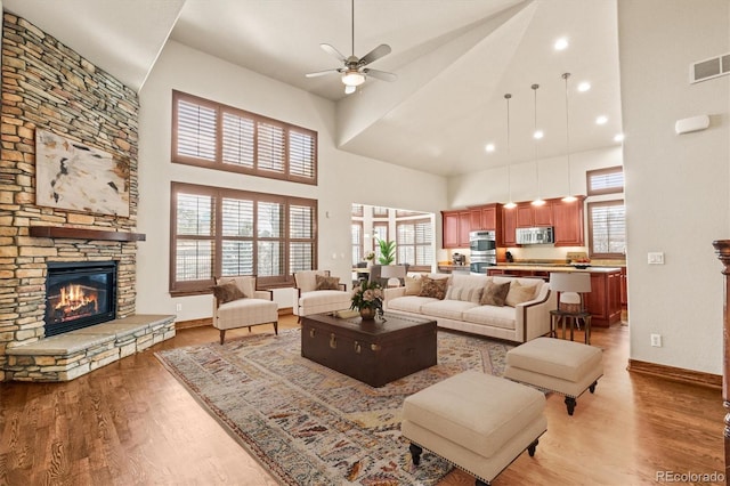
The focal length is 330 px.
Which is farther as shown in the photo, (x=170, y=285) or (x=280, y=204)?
(x=280, y=204)

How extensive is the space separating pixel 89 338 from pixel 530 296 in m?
5.38

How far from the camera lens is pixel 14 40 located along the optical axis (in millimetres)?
3414

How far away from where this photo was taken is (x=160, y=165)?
17.7ft

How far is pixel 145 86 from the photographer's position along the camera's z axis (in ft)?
17.2

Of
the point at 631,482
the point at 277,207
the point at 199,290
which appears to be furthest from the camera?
the point at 277,207

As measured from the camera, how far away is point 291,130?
280 inches

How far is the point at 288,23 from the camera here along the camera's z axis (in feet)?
16.2

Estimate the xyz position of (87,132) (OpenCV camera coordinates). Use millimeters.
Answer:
(-3526, -1398, 4242)

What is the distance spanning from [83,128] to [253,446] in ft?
14.5

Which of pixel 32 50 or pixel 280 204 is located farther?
pixel 280 204

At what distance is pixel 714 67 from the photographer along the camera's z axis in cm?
310

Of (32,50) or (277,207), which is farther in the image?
(277,207)

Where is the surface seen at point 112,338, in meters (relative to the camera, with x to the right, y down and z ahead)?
(-2.92, 1.10, 3.86)

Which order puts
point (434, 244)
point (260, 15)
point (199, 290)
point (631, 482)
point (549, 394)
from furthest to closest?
point (434, 244) → point (199, 290) → point (260, 15) → point (549, 394) → point (631, 482)

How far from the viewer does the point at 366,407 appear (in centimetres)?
270

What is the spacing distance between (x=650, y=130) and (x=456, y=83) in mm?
3324

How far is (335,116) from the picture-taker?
25.7ft

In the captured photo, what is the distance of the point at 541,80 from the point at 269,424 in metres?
6.69

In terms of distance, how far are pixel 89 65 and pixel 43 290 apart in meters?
2.85

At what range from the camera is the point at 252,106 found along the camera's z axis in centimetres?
651

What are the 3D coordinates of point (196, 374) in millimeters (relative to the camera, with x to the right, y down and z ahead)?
(-1745, 1366, 3465)

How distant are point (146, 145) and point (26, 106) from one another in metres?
1.73
